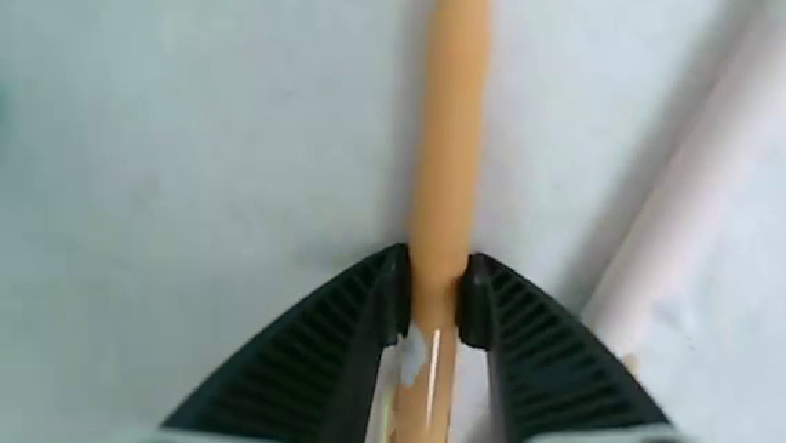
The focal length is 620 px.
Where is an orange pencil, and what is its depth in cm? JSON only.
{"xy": [461, 20], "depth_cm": 10.7}
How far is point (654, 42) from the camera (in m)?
0.11
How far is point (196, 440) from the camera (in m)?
0.08
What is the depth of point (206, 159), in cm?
11.5
